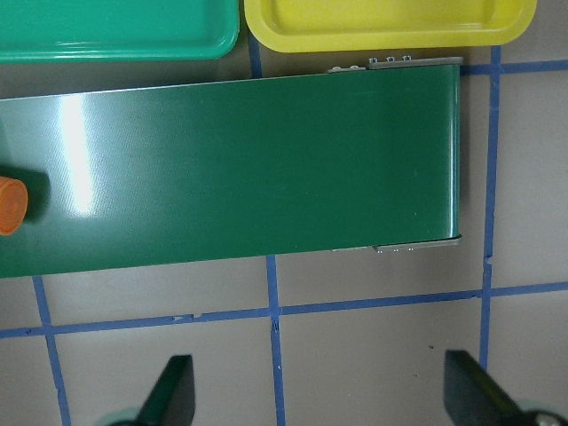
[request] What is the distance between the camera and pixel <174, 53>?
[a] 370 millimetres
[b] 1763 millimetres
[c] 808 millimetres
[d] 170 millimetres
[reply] a
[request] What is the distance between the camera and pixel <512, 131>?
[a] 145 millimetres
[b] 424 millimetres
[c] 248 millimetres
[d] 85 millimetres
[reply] b
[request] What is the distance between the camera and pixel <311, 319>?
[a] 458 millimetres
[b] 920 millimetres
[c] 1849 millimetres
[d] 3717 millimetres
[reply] a
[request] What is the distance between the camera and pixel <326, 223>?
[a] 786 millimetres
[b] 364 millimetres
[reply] b
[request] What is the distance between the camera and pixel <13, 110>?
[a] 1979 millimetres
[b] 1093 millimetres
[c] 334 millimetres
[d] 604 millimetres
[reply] c
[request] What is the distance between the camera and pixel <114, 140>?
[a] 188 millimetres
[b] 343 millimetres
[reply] b
